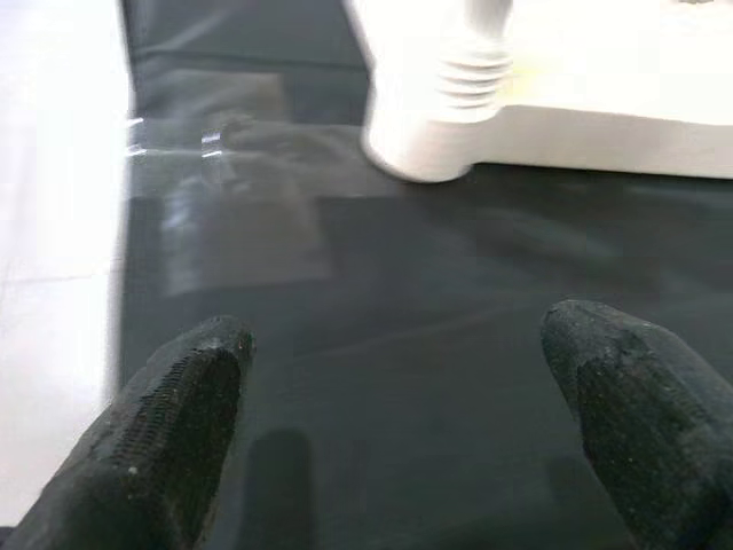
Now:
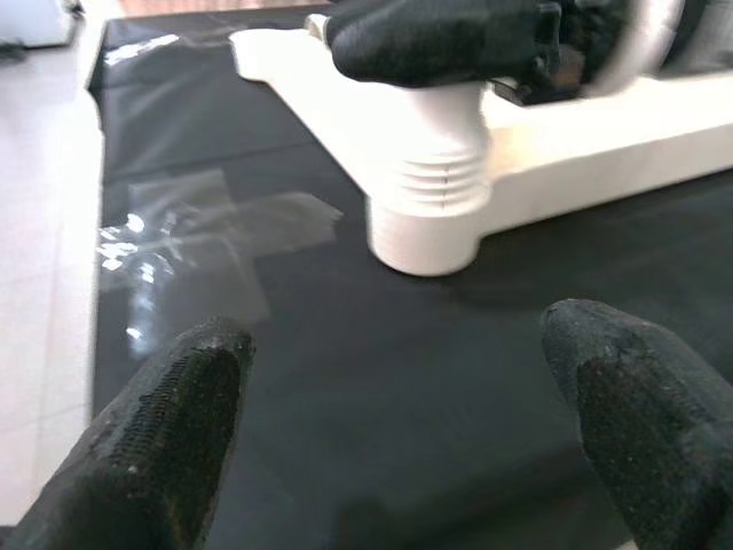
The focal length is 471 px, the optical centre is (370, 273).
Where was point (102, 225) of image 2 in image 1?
[135, 111]
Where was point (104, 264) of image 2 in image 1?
[138, 163]
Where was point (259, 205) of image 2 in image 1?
[322, 133]
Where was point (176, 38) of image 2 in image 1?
out of view
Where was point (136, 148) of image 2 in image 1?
[179, 21]
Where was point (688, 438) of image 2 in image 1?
on the gripper
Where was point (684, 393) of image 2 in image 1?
on the gripper
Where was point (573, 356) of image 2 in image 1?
on the gripper
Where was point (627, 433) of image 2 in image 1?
on the gripper
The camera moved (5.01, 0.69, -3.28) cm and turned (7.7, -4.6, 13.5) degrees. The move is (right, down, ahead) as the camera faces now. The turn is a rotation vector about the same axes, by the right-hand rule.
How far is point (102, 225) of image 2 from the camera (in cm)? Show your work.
In image 1: (135, 111)
Lens distortion: small
Without the rotation = (135, 111) rotated by (-7.7, 4.6, -13.5) degrees = (164, 234)
Shift in x = 164 − 102 = 62 px
Pixels from centre = 164 − 370 = -206 px
Depth = (focal length × move right − pixels from centre × move ahead) / shift = (471 × 5.01 − (-206) × (-3.28)) / 62 = (2359.71 − 675.68) / 62 = 1684.03 / 62 = 27.2 cm
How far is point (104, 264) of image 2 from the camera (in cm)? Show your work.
In image 1: (138, 163)
Lens distortion: small
Without the rotation = (138, 163) rotated by (-7.7, 4.6, -13.5) degrees = (175, 280)
Shift in x = 175 − 104 = 71 px
Pixels from centre = 175 − 370 = -195 px
Depth = (focal length × move right − pixels from centre × move ahead) / shift = (471 × 5.01 − (-195) × (-3.28)) / 71 = (2359.71 − 639.6) / 71 = 1720.11 / 71 = 24.2 cm
